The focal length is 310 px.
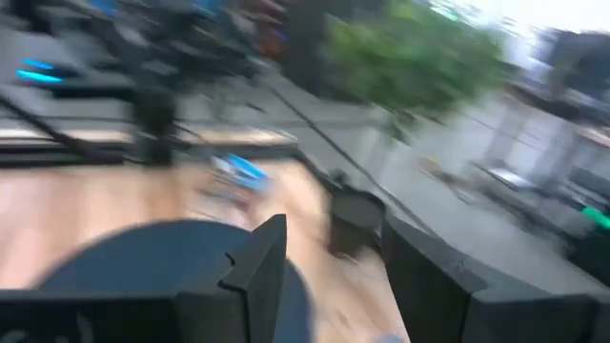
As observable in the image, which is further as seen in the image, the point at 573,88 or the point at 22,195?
the point at 573,88

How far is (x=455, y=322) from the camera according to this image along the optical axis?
63 millimetres

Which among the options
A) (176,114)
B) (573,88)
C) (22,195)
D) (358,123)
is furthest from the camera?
(358,123)

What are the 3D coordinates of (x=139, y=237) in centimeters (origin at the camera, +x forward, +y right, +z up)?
(50.7, -27.2, -10.7)

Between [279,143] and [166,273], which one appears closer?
[166,273]

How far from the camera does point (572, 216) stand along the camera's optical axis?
2635mm

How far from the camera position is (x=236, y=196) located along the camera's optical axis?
65.0 cm

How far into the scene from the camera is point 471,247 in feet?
7.41

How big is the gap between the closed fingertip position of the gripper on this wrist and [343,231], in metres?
0.43

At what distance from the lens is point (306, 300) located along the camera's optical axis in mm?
472

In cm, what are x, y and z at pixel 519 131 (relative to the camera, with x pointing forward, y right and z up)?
(332.5, 232.3, 44.3)

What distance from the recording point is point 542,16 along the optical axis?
2.88 meters

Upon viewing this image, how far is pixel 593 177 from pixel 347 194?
296.9 cm

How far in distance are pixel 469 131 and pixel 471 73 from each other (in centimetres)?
444.8

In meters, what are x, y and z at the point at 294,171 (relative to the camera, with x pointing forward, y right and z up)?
(0.817, -0.027, 0.003)

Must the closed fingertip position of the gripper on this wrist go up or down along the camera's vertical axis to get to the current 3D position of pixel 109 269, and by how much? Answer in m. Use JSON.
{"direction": "down", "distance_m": 0.120}

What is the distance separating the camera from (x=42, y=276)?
0.41m

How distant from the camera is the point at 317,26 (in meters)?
4.25

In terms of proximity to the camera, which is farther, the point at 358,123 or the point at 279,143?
the point at 358,123

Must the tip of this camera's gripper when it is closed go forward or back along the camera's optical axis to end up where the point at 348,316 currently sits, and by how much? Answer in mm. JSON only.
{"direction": "forward", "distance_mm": 354}

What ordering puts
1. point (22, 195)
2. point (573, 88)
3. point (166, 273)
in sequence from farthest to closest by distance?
point (573, 88)
point (22, 195)
point (166, 273)

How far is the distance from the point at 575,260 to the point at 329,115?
2.91m

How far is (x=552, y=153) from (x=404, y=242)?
12.097ft

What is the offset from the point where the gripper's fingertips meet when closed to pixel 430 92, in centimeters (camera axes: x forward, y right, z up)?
(29.3, 15.2, 12.3)

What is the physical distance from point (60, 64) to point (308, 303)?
105.0 cm

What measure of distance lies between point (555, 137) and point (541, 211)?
2.430 feet

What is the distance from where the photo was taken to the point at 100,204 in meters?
0.56
